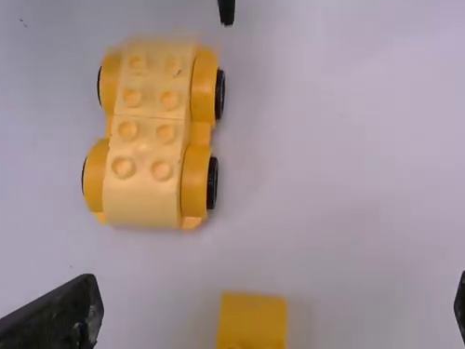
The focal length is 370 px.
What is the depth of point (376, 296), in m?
0.194
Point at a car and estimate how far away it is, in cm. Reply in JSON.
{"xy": [147, 131], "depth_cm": 16.1}
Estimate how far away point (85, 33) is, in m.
0.209
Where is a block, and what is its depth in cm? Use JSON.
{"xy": [249, 332], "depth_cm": 16.3}
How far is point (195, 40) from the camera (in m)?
0.215
